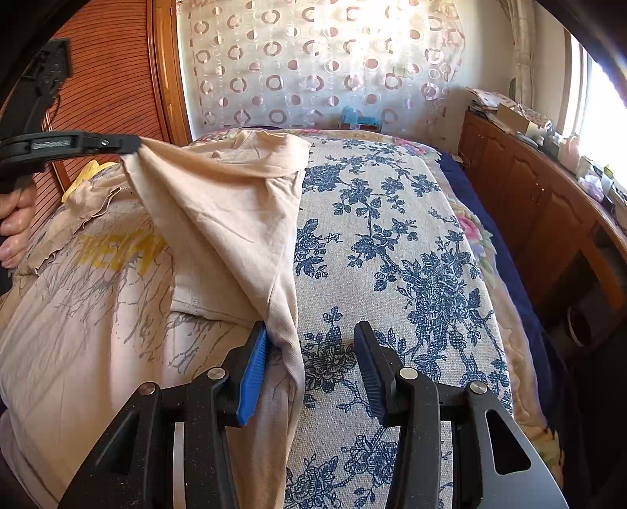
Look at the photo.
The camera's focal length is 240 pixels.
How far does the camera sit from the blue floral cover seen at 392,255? 7.1 inches from the camera.
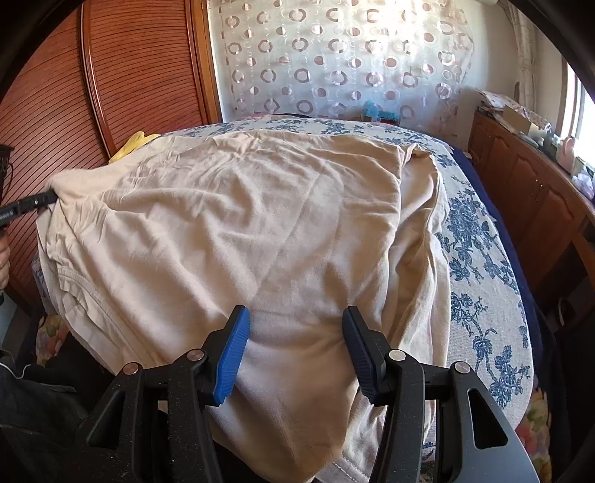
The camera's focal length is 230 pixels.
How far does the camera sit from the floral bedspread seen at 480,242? 6.9 inches from the camera.
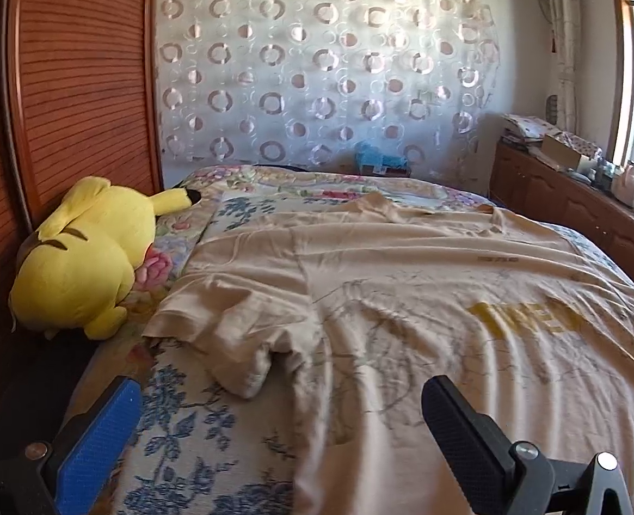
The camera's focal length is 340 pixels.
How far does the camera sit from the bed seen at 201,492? 5.3 inches from the camera.
